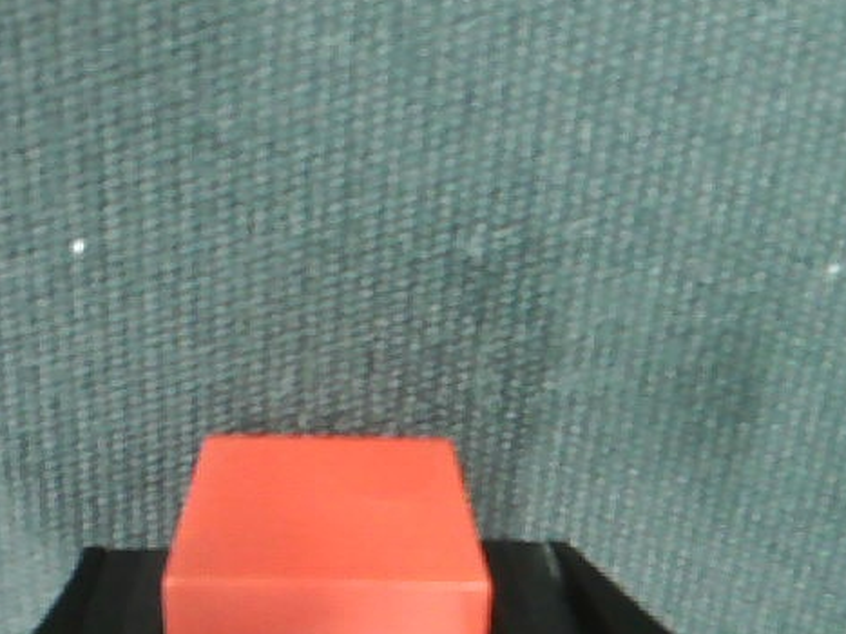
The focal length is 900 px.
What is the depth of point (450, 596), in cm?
9.1
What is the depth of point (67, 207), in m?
0.121
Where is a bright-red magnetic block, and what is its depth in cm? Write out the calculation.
Position in the image: (328, 593)
Edges: (165, 628), (485, 633)
Size in the image = √((485 − 165)² + (633 − 628)²) = 320 px
Real size ≈ 3.4 cm
Depth = focal length × real size ÷ size in the image = 900 × 3.4 ÷ 320 = 9.6 cm
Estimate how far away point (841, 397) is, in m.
0.126
